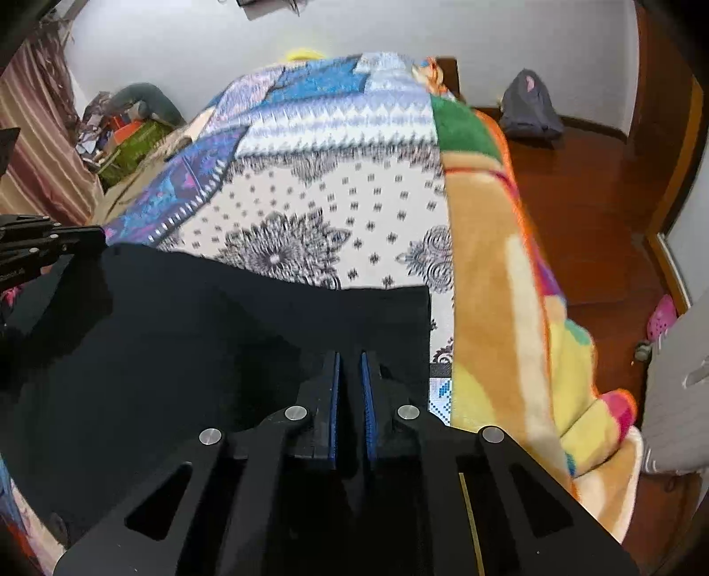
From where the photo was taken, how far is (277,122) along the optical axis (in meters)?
0.292

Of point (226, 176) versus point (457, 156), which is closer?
point (457, 156)

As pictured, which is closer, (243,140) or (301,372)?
(301,372)

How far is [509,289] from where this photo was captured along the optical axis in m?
0.136

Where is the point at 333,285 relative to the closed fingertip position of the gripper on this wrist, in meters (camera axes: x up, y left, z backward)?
(0.042, 0.010, -0.039)

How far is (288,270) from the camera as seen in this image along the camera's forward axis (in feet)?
0.589

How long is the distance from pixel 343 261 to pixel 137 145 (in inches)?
71.23

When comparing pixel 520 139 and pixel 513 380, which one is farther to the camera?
pixel 520 139

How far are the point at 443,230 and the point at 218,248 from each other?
167mm

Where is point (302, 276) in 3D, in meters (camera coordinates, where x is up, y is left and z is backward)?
(0.012, 0.029, -0.176)

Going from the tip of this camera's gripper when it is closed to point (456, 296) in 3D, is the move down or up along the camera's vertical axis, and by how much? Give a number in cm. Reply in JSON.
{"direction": "up", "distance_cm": 3.6}

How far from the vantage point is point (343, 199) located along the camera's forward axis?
0.212 meters

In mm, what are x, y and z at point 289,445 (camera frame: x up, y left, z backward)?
(-41, 16, -65)

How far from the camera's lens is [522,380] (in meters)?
0.111

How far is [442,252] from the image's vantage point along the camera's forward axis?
16.1 centimetres

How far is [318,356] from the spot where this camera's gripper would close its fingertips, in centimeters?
1.8

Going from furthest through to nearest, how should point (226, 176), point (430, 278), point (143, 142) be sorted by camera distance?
point (143, 142) → point (226, 176) → point (430, 278)

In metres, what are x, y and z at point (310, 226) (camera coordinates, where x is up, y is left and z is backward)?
(0.051, 0.028, -0.203)

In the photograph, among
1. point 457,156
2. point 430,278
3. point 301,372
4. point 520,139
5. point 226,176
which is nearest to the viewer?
point 301,372

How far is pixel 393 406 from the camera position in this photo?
0.082 m

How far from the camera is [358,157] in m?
0.239

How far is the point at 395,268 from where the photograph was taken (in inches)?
6.48

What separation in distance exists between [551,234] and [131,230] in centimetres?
107.7

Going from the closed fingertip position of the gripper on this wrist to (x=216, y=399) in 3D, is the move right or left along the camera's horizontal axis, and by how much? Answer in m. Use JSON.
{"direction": "left", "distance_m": 0.062}

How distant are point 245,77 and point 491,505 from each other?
923 mm

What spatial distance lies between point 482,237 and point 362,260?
3.16 inches

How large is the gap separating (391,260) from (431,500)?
0.141 metres
